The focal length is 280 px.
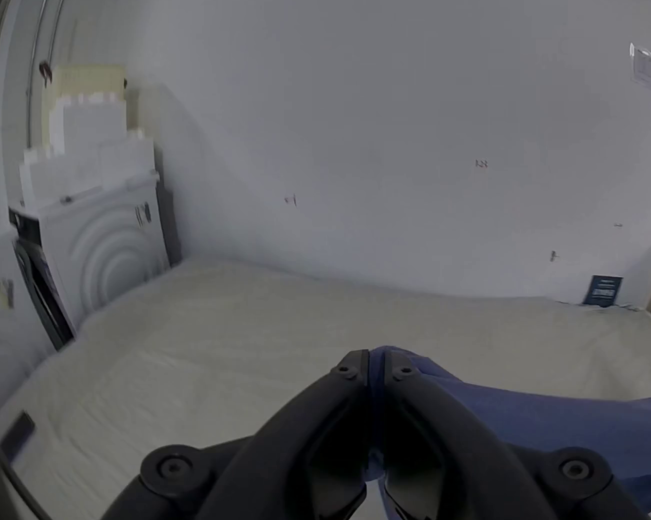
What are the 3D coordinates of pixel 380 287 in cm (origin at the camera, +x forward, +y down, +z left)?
(99.4, 10.2, -19.2)

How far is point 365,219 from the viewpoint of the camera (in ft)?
3.147

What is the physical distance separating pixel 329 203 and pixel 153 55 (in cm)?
112.2

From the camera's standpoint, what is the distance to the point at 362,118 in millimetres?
818

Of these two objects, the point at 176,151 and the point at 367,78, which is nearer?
the point at 367,78

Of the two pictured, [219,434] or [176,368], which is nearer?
[219,434]

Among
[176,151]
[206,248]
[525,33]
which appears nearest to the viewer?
[525,33]

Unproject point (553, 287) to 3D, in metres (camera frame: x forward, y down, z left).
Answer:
(0.830, 0.129, -0.848)

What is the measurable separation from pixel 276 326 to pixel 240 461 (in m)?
0.744

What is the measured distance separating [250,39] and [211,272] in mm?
869

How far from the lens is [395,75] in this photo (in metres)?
0.725

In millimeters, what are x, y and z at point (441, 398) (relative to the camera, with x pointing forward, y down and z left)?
(75, 43, -33)

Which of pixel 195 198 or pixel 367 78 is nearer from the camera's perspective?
pixel 367 78

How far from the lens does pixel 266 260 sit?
3.825 feet

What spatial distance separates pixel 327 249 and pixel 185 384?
0.671 meters

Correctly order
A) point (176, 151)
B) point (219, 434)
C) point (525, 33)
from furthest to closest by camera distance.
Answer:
1. point (176, 151)
2. point (525, 33)
3. point (219, 434)

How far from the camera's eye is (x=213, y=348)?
68.5cm

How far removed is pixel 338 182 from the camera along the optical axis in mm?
934

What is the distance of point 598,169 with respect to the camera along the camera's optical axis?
608 mm

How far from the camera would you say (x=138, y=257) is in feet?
3.360

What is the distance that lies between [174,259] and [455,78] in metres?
1.469

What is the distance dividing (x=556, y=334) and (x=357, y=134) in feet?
2.979

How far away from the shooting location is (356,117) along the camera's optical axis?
2.698ft
